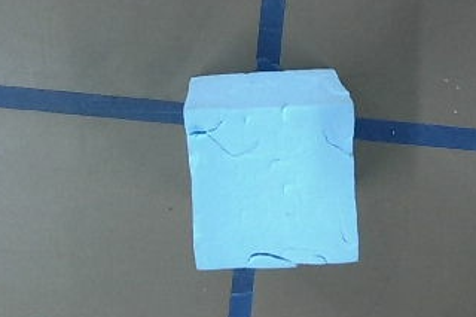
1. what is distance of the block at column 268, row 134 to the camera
Maybe 0.238 m.
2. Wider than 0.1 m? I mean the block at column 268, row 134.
nope
